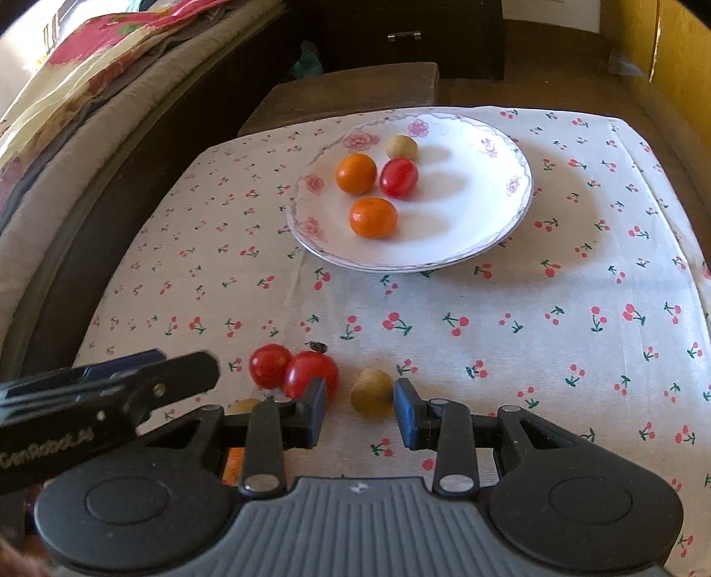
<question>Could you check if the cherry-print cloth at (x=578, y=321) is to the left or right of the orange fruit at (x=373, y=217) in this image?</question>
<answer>Right</answer>
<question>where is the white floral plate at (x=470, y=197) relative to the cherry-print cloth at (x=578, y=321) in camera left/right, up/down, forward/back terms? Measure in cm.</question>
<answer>Left by 5.1 cm, then up by 9.3 cm, then forward by 6.1 cm</answer>
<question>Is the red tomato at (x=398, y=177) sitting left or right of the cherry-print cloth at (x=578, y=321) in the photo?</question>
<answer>Left</answer>
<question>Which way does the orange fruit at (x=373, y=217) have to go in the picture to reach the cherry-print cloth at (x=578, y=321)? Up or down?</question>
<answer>Down</answer>
